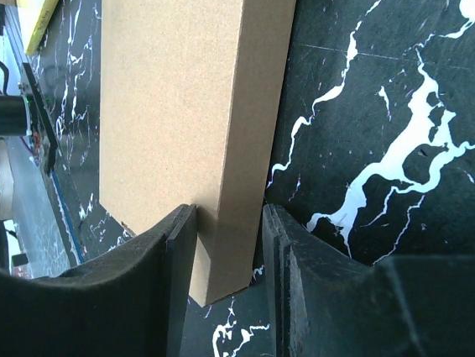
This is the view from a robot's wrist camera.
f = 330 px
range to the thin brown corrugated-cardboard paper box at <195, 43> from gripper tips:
73 mm
